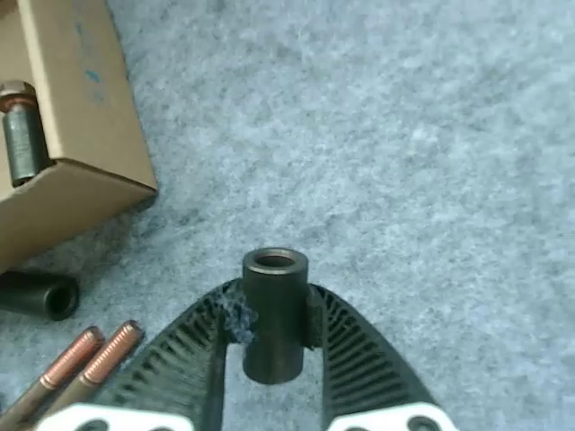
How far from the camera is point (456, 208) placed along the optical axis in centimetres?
13.7

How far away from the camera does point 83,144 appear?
0.465 feet

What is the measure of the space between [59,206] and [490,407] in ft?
0.545

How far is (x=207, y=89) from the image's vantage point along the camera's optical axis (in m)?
0.177

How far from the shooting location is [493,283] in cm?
13.1

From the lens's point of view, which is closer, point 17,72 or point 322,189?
point 322,189

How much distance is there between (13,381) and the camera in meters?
0.189

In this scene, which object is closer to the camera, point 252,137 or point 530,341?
point 530,341

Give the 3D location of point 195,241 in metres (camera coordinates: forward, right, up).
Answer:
(0.168, -0.043, -0.010)

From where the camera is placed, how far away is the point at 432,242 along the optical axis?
138mm

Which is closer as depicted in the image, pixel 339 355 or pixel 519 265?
pixel 339 355

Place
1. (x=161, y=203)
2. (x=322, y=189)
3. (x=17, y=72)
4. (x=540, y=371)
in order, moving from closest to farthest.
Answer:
(x=540, y=371), (x=322, y=189), (x=161, y=203), (x=17, y=72)

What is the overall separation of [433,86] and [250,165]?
2.97 inches

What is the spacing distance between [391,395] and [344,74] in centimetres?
11.9

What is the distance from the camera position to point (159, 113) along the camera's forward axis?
18.4 centimetres

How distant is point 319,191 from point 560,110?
0.275ft

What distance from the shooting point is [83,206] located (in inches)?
6.40

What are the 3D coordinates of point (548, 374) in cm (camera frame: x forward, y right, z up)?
(12.3, 7.6, -4.8)

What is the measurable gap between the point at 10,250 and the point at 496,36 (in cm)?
21.2

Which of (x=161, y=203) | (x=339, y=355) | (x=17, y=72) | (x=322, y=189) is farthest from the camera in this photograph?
(x=17, y=72)

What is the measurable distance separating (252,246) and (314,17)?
96 millimetres

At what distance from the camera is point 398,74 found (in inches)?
5.94

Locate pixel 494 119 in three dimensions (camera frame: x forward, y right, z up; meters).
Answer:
(0.138, 0.067, 0.033)
